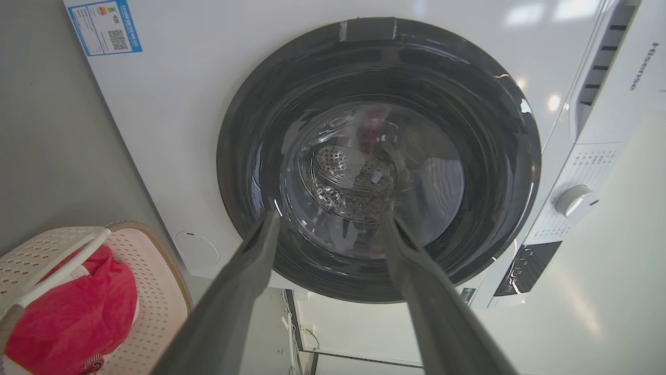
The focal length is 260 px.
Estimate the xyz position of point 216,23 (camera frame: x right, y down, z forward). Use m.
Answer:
(-0.144, -0.196, 0.308)

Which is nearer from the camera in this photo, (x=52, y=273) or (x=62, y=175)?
(x=52, y=273)

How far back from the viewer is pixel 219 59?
0.330m

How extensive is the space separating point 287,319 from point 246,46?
134.9 centimetres

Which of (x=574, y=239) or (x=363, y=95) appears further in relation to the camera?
(x=574, y=239)

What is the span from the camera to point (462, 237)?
1.332 ft

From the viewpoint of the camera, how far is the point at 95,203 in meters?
0.406

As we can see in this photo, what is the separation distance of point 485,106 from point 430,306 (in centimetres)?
30.3

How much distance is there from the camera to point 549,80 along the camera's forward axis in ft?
0.962

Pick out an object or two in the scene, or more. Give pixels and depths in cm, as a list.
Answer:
- basket (156,276): 40.4 cm

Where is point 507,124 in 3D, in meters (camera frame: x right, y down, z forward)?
(0.211, -0.068, 0.301)

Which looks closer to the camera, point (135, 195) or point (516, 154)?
point (516, 154)

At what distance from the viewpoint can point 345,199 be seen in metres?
0.465

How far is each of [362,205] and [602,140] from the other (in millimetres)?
356

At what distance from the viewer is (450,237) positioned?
0.420 m

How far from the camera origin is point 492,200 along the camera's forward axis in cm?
36.0

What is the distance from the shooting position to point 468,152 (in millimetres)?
345

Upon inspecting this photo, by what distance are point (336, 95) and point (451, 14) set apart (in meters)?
0.156
